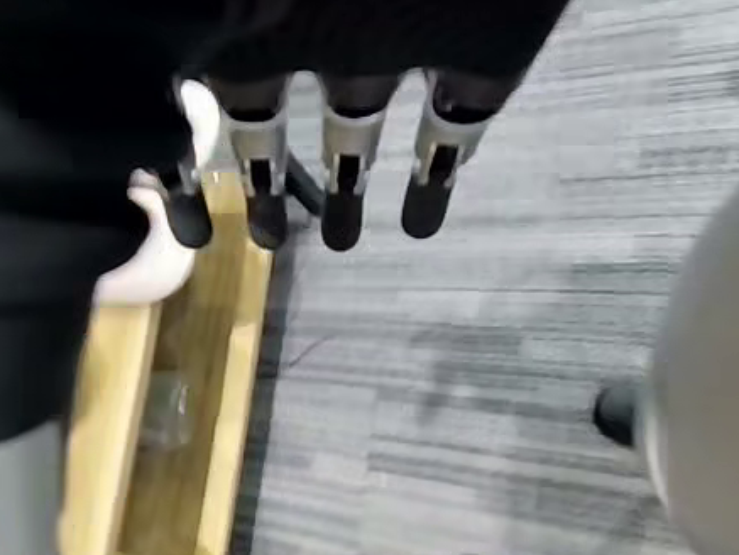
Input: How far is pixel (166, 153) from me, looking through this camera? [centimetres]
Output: About 6.1 cm.
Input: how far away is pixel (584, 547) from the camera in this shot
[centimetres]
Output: About 55.6 cm.
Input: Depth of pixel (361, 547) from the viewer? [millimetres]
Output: About 621 mm.
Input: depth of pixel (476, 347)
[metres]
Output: About 0.634 m.
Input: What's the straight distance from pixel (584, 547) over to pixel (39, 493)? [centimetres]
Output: About 59.8 cm.
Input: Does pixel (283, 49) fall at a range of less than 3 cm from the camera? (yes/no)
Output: No.
